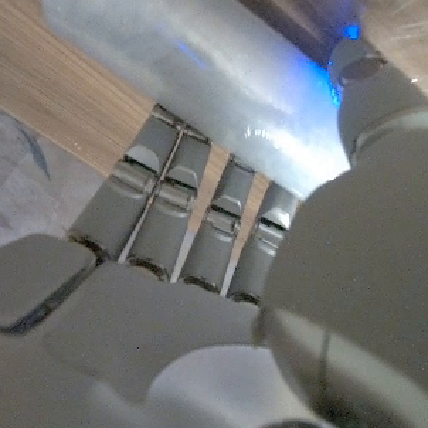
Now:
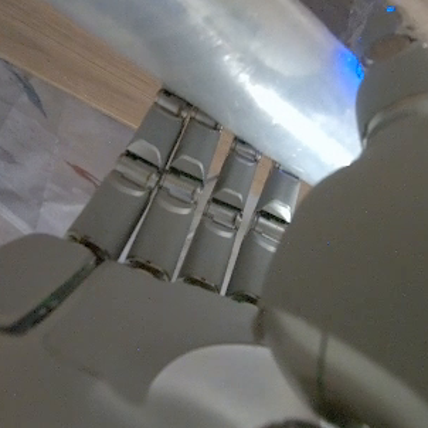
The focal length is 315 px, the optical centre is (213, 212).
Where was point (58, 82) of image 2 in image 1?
[68, 147]
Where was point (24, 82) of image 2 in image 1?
[32, 142]
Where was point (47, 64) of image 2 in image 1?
[59, 130]
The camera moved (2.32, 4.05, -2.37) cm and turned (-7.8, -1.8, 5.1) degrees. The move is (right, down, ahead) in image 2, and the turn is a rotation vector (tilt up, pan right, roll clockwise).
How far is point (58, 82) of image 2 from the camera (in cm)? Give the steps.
Same point in image 1: (68, 147)
Lens distortion: small, but non-square pixels can throw off triangulation
Estimated depth ≈ 38.2 cm
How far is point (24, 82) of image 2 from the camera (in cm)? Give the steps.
Same point in image 1: (32, 142)
Lens distortion: small, but non-square pixels can throw off triangulation
Estimated depth ≈ 38.9 cm
